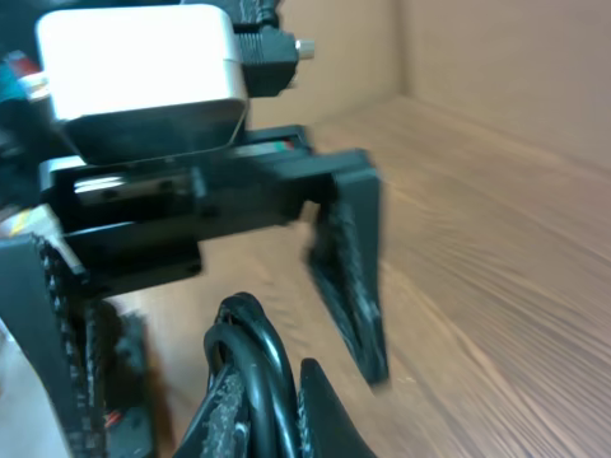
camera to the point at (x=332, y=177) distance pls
About 15.5 cm from the camera.
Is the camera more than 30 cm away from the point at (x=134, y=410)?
Yes.
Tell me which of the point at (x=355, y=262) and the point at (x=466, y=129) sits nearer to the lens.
Should be the point at (x=355, y=262).
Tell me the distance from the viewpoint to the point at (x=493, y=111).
83.0 cm from the camera.
